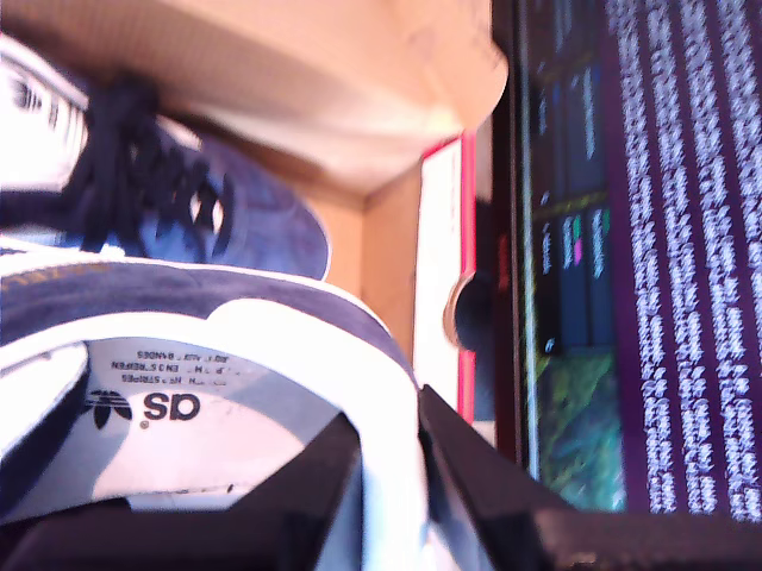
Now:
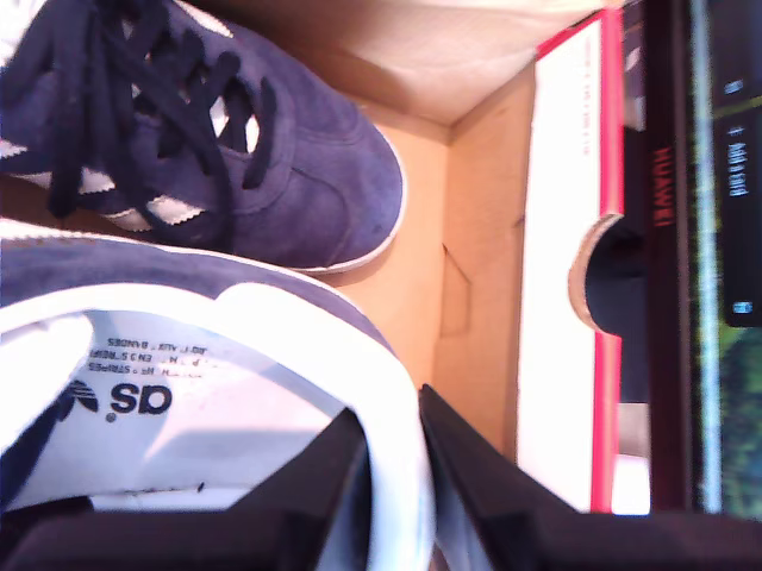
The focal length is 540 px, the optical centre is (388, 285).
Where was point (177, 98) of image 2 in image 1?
[167, 196]
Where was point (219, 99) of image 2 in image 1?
[195, 194]
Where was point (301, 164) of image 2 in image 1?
[253, 236]
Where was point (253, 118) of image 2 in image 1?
[217, 205]
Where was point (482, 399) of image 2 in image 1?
hidden
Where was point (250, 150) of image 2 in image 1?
[216, 228]
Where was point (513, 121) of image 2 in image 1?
[408, 203]
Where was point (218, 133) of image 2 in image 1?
[194, 218]
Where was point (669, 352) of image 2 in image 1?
[507, 375]
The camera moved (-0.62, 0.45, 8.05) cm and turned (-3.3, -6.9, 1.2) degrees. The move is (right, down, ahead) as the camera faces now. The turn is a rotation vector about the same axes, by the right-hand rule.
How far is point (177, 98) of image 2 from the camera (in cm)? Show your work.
Same point in image 1: (167, 196)
Lens distortion: small
Corrected for the turn = (167, 196) rotated by (3.3, 6.9, -1.2) degrees = (236, 172)
Disparity in y = 172 - 98 = 74 px
Pixels from centre = 172 - 285 = -113 px
Depth = (focal length · move down - pixels from centre · move ahead) / disparity = (540 · 0.45 - (-113) · 8.05) / 74 = (243 - (-909.65)) / 74 = 1152.65 / 74 = 15.6 cm
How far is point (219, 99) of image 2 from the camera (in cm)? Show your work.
Same point in image 1: (195, 194)
Lens distortion: small
Corrected for the turn = (195, 194) rotated by (3.3, 6.9, -1.2) degrees = (262, 169)
Disparity in y = 169 - 99 = 70 px
Pixels from centre = 169 - 285 = -116 px
Depth = (focal length · move down - pixels from centre · move ahead) / disparity = (540 · 0.45 - (-116) · 8.05) / 70 = (243 - (-933.8)) / 70 = 1176.8 / 70 = 16.8 cm
